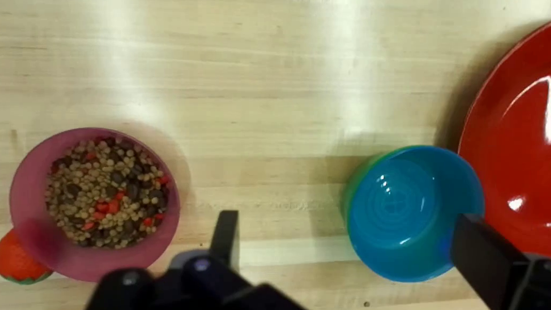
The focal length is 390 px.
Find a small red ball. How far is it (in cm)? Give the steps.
Position in the image: (19, 258)
Endpoints: (3, 277), (28, 254)
Size in the image = √((28 − 3)² + (277 − 254)²) = 34 px
Real size ≈ 2.5 cm
Depth = focal length × real size ÷ size in the image = 390 × 2.5 ÷ 34 = 28.7 cm
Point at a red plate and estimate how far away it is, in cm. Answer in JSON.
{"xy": [546, 152], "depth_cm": 38.2}
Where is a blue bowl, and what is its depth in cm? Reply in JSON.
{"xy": [394, 205], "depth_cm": 36.4}
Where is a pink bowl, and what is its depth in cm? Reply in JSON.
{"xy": [32, 191], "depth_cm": 29.4}
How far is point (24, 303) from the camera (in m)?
0.34
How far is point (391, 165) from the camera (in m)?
0.35
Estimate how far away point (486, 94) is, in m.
0.34
